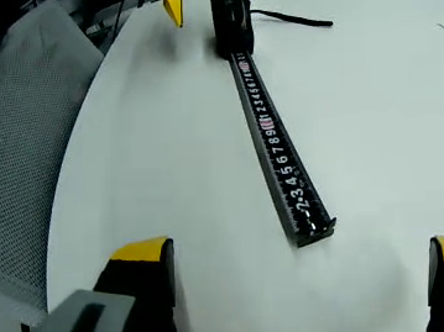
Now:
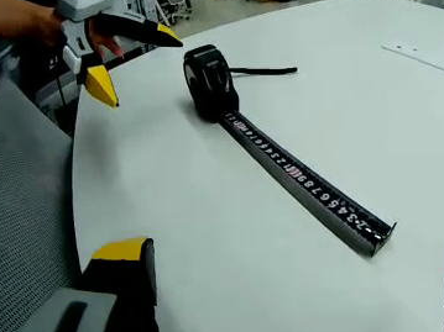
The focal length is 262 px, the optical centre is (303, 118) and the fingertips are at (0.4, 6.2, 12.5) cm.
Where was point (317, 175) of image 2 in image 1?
[286, 134]
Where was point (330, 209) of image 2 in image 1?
[279, 175]
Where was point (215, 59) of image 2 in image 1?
out of view
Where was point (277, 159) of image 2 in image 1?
[258, 107]
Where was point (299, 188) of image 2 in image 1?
[261, 142]
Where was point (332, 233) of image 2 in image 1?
[273, 205]
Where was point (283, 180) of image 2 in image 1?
[253, 130]
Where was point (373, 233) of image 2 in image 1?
[310, 220]
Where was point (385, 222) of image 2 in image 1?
[327, 212]
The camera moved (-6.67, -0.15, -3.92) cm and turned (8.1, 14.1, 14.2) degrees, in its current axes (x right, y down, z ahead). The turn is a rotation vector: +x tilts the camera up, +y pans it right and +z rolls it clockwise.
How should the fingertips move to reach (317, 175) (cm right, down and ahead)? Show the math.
Same point in image 1: (286, 134)
Lens distortion: small
Corrected for the turn = (286, 134) rotated by (-8.1, -14.1, -14.2) degrees = (228, 186)
Shift in x = 228 - 317 = -89 px
Pixels from centre = 228 - 303 = -75 px
Depth = (focal length · move right - pixels from centre · move ahead) / shift = (262 · (-6.67) - (-75) · (-3.92)) / (-89) = (-1747.54 - 294) / (-89) = -2041.54 / (-89) = 22.9 cm
Right of the camera = (x - centre x) · depth / focal length = (317 - 303) · 22.9 / 262 = 1.2 cm
Down from the camera = (y - centre y) · depth / focal length = (175 - 118) · 22.9 / 262 = 5.0 cm
Offset = (right, down, depth) - fingertips = (1.2, 5.0, 22.9) - (0.4, 6.2, 12.5) = (0.8, -1.2, 10.4) cm
Between the fingers? no
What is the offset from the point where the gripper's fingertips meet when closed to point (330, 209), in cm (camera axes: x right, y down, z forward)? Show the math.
Same point in image 1: (279, 175)
Lens distortion: small
Corrected for the turn = (279, 175) rotated by (-8.1, -14.1, -14.2) degrees = (230, 232)
Shift in x = 230 - 330 = -100 px
Pixels from centre = 230 - 303 = -73 px
Depth = (focal length · move right - pixels from centre · move ahead) / shift = (262 · (-6.67) - (-73) · (-3.92)) / (-100) = (-1747.54 - 286.16) / (-100) = -2033.7 / (-100) = 20.3 cm
Right of the camera ≈ 2.3 cm
Down from the camera ≈ 7.4 cm
Offset = (right, down, depth) - fingertips = (2.3, 7.4, 20.3) - (0.4, 6.2, 12.5) = (1.9, 1.2, 7.8) cm
Between the fingers? no
